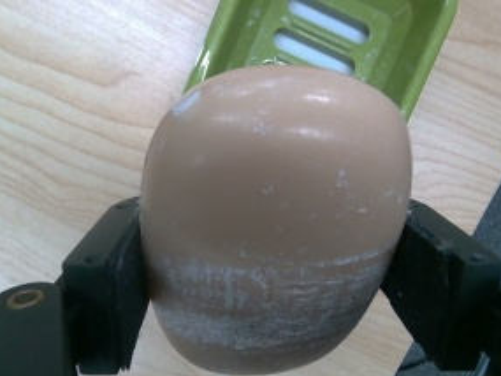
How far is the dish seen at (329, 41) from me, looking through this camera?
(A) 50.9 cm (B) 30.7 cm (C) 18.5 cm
C
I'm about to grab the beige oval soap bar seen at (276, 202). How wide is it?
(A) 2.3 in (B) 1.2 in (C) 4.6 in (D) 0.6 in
A
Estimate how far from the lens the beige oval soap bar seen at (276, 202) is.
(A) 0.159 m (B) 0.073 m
B
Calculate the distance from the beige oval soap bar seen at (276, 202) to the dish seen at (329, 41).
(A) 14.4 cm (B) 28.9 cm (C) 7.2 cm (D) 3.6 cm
A
